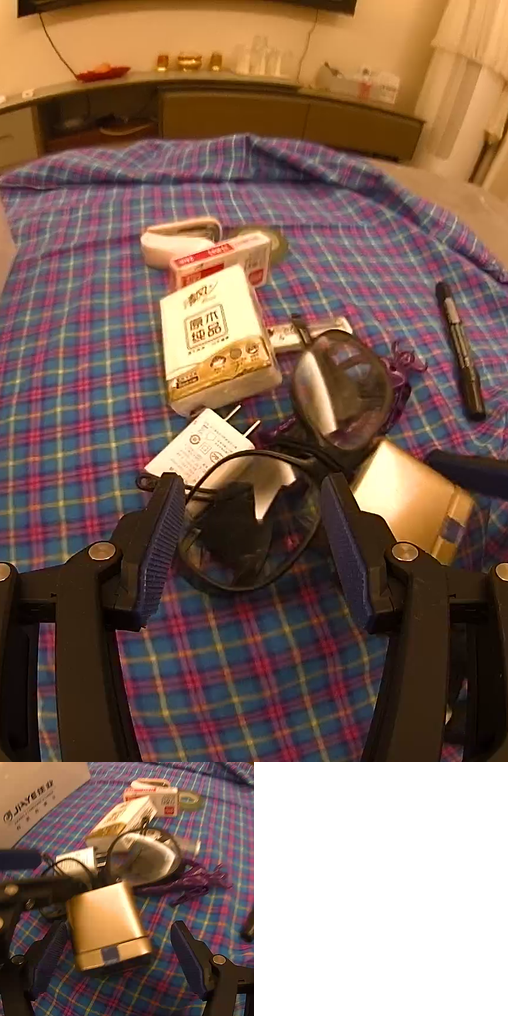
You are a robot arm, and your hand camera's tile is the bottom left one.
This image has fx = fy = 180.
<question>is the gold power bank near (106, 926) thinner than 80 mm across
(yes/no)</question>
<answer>Yes.</answer>
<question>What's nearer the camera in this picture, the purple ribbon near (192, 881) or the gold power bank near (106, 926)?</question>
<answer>the gold power bank</answer>
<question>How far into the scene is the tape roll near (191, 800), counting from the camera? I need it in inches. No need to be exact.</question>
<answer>Roughly 9 in.</answer>
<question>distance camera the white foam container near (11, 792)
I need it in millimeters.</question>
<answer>Its depth is about 203 mm.</answer>
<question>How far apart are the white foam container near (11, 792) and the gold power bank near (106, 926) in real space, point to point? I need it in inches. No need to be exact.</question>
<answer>Best guess: 9 in.</answer>
